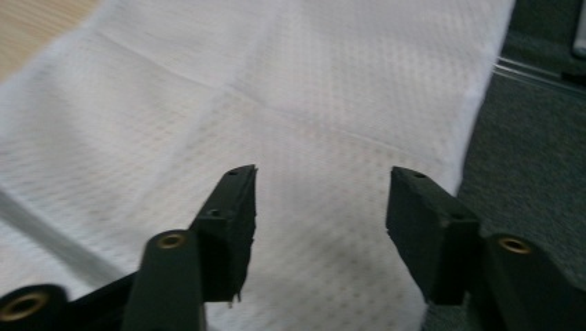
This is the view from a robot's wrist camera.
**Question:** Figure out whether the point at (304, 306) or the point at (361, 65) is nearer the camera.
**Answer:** The point at (304, 306)

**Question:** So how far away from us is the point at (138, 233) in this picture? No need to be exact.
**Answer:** Roughly 15cm

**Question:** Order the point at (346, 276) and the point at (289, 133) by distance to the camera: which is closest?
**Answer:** The point at (346, 276)

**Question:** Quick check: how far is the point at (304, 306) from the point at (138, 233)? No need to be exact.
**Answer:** Roughly 9cm

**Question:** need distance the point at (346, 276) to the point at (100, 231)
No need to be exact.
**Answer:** Roughly 13cm

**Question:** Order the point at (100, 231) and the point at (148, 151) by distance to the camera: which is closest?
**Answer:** The point at (100, 231)

